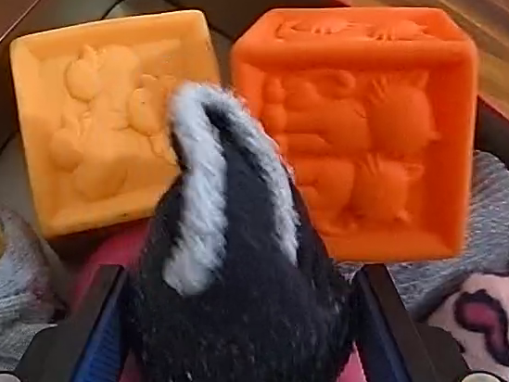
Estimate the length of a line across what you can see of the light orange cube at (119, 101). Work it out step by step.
True size ≈ 4.9 cm
Edge pixels: (105, 19), (140, 217)
Size in pixels = sqrt((140 - 105)^2 + (217 - 19)^2) = 201 px
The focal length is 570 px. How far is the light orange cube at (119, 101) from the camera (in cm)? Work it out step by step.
Depth = focal length * true size / size in pixels = 570 * 4.9 / 201 = 13.9 cm
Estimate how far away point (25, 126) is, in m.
0.126
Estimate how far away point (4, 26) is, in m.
0.186
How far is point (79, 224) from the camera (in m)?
0.124
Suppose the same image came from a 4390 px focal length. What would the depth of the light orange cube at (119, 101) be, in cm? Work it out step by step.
Depth = focal length * true size / size in pixels = 4390 * 4.9 / 201 = 107.0 cm
